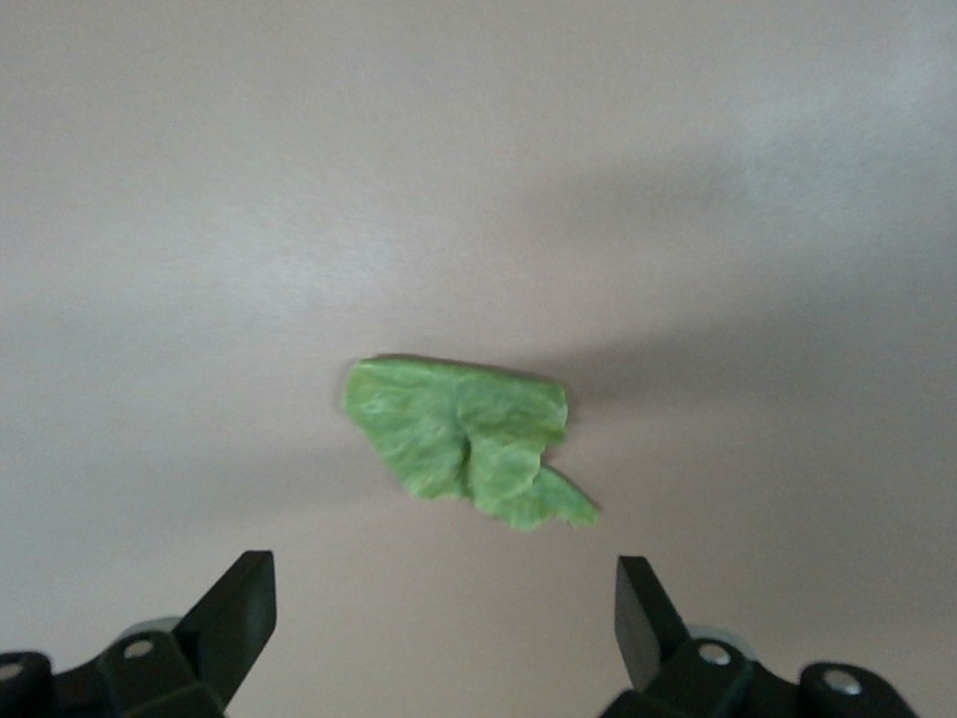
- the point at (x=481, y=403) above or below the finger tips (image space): above
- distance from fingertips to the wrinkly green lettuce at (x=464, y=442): 14.5 cm
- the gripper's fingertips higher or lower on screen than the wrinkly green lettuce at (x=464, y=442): lower
